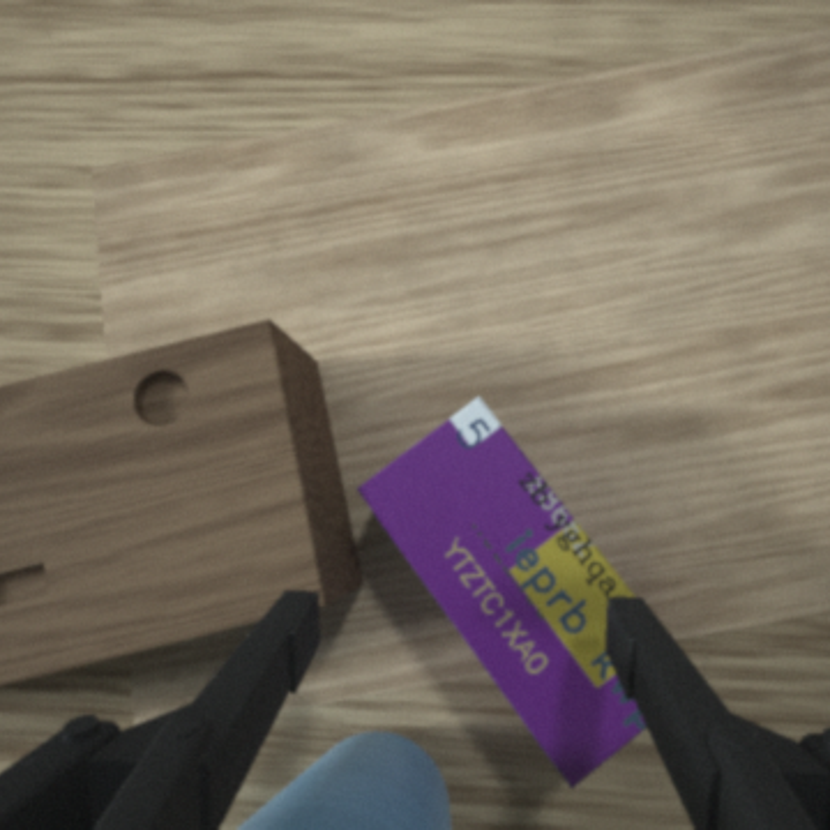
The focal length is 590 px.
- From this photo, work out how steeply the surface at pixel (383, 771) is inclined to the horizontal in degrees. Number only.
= 83
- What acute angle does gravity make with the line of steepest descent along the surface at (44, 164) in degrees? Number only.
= 90
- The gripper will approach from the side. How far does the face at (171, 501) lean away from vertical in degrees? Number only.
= 90
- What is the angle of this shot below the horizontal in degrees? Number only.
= 78
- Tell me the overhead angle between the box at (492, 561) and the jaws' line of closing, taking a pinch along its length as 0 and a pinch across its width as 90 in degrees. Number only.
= 52
